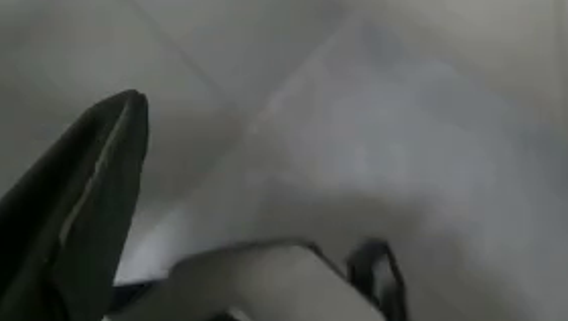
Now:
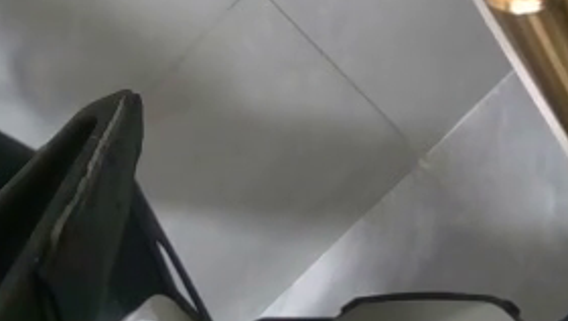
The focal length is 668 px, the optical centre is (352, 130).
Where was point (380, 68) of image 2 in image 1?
[204, 43]
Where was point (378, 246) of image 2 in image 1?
[216, 210]
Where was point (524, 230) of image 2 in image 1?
[342, 176]
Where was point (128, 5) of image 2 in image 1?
out of view
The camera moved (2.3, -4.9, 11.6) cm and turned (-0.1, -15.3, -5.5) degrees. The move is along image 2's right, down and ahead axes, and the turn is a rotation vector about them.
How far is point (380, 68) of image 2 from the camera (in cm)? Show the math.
Match in image 1: (204, 43)
Lens distortion: small
Without the rotation = (204, 43) rotated by (0.1, 15.3, 5.5) degrees = (393, 39)
Parallax in y = 39 − 68 = -29 px
Pixels from centre = 39 − 130 = -91 px
Depth = (focal length × move down − pixels from centre × move ahead) / parallax = (668 × (-4.9) − (-91) × 11.6) / (-29) = (-3273.2 − (-1055.6)) / (-29) = -2217.6 / (-29) = 76.5 cm
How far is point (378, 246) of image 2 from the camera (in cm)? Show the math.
Match in image 1: (216, 210)
Lens distortion: small
Without the rotation = (216, 210) rotated by (0.1, 15.3, 5.5) degrees = (389, 203)
Parallax in y = 203 − 246 = -43 px
Pixels from centre = 203 − 130 = 73 px
Depth = (focal length × move down − pixels from centre × move ahead) / parallax = (668 × (-4.9) − 73 × 11.6) / (-43) = (-3273.2 − 846.8) / (-43) = -4120 / (-43) = 95.8 cm
